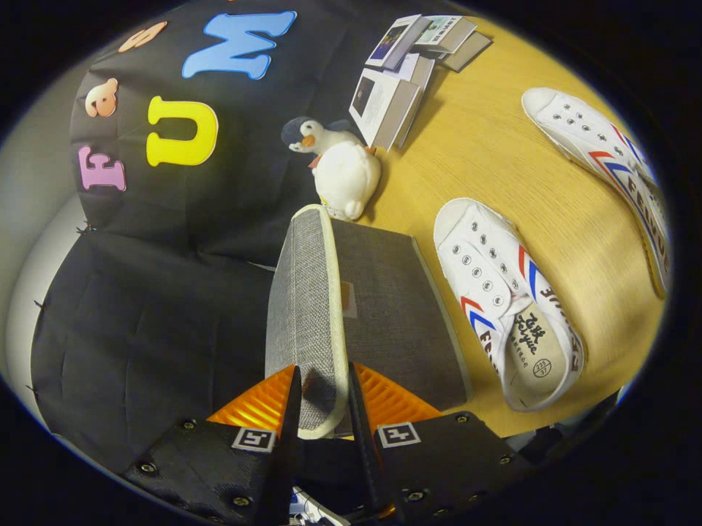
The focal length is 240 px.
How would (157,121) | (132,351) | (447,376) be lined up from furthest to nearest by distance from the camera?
(132,351), (157,121), (447,376)

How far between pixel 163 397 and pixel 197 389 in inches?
5.72

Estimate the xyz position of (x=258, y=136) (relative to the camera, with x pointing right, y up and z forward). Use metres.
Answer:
(-0.286, 0.486, 0.644)

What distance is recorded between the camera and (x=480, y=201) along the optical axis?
0.252m

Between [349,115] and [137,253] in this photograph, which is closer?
[349,115]

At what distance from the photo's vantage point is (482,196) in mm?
247

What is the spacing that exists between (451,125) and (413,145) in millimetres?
96

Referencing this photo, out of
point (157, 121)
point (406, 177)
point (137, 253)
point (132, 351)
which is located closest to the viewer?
point (406, 177)

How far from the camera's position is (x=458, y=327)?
25.2cm

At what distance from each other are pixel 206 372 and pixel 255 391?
31.93 inches

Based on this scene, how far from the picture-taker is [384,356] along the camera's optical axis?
0.187m

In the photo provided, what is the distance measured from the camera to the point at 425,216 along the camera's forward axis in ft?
1.128

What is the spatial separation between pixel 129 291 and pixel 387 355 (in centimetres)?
104.9

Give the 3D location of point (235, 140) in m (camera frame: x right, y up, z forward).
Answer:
(-0.366, 0.479, 0.637)

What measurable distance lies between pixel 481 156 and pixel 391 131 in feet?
0.561

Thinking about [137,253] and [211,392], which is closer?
[211,392]

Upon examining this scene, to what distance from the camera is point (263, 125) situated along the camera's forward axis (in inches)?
24.23

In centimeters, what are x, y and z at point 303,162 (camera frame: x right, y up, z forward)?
(-15.4, 39.9, 74.9)

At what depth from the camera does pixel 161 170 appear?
640mm

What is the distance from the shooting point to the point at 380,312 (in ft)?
0.720

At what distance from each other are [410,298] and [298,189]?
0.727 metres

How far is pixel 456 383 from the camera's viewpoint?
8.12 inches

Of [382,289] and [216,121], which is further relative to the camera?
[216,121]
